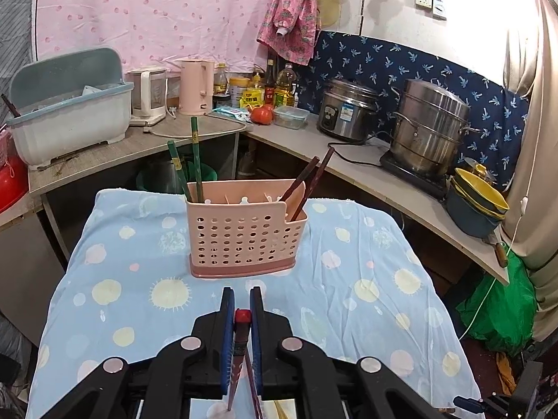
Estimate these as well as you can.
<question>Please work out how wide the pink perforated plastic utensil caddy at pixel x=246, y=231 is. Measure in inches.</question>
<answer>~7.0 in</answer>
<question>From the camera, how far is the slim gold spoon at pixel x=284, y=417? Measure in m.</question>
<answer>~0.245 m</answer>
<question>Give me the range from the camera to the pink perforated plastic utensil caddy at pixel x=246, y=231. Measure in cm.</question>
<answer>~36.6 cm</answer>
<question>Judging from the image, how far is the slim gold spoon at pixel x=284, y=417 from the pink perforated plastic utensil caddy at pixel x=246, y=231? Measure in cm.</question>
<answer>~26.1 cm</answer>
